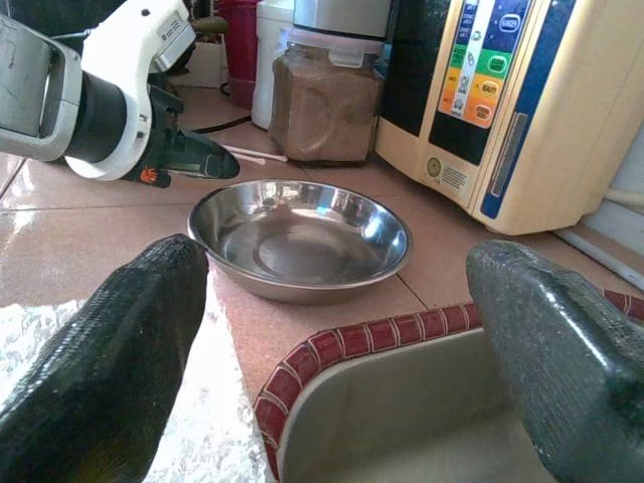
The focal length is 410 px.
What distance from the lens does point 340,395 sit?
250 millimetres

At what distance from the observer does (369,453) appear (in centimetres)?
30.3

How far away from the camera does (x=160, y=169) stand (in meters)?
0.274

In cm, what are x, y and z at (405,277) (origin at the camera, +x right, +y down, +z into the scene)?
(6.6, 3.3, 31.3)

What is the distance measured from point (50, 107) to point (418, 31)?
0.349 metres

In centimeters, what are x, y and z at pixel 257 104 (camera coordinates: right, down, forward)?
(-9.6, -19.7, 60.1)

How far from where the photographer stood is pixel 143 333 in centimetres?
6.4

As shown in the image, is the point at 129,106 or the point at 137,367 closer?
the point at 137,367

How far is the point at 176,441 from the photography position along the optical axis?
14.6 cm

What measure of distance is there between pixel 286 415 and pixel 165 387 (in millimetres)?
149

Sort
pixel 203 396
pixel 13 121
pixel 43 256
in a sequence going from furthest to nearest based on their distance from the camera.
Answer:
1. pixel 43 256
2. pixel 13 121
3. pixel 203 396

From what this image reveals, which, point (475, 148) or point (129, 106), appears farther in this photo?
point (475, 148)

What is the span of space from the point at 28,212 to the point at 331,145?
30.7 centimetres

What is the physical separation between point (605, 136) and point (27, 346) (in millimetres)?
425

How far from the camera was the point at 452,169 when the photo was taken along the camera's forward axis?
0.384m

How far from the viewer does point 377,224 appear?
0.332 m

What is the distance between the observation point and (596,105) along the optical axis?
31.1cm

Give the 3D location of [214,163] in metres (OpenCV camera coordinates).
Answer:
(-0.081, -0.054, 0.303)

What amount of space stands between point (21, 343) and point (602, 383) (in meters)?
0.205

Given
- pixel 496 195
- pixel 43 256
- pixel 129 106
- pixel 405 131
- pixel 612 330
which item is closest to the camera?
pixel 612 330

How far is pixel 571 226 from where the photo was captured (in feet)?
1.378

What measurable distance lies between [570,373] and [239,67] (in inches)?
27.26

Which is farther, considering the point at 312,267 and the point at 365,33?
the point at 365,33
